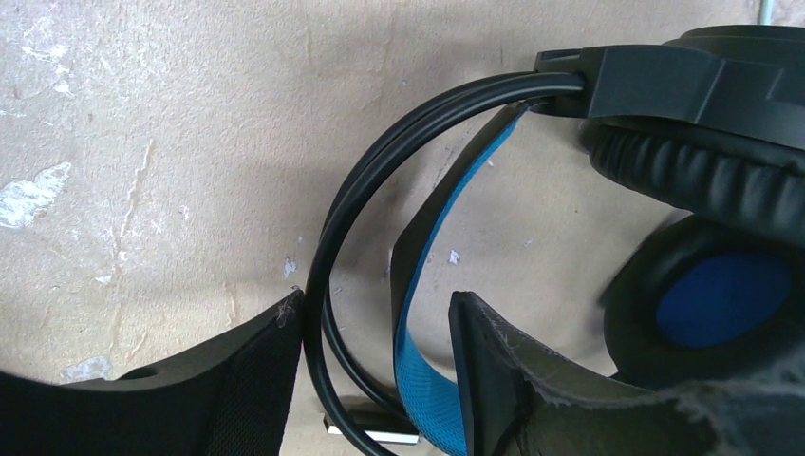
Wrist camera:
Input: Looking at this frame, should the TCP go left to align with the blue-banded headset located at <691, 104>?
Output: Nope.
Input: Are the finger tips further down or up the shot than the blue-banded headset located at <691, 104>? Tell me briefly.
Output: The finger tips are further down in the shot.
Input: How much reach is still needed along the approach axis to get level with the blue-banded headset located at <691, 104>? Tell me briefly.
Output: Roughly 1.9 cm ahead of the tips.
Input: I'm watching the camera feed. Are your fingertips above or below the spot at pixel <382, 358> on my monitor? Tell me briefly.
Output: The fingertips appear above the spot at pixel <382, 358> in the photo.
